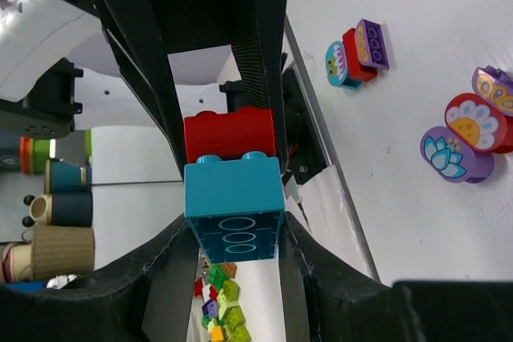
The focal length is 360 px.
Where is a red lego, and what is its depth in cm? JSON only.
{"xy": [234, 134], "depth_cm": 12.5}
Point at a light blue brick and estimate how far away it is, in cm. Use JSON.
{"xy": [234, 197], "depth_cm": 11.2}
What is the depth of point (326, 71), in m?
0.500
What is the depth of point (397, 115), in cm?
43.1
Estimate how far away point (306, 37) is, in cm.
59.8
